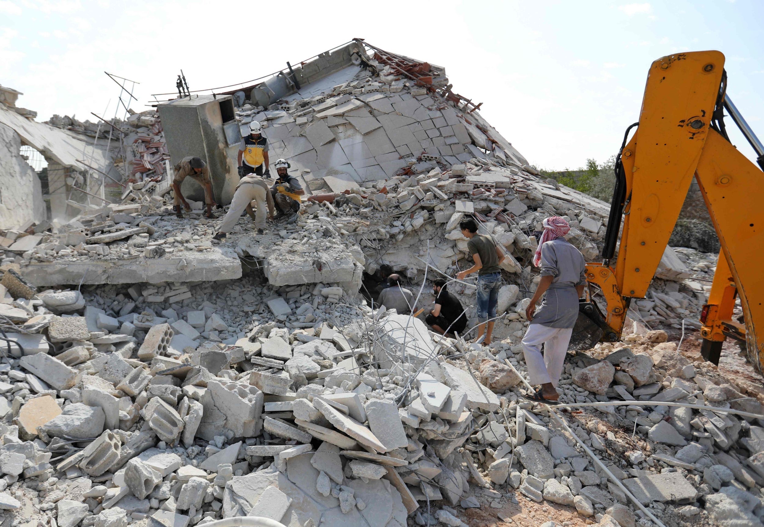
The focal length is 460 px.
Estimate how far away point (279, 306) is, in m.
5.316
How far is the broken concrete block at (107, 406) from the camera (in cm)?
335.9
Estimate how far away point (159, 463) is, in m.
3.051
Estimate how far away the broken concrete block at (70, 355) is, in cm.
400.0
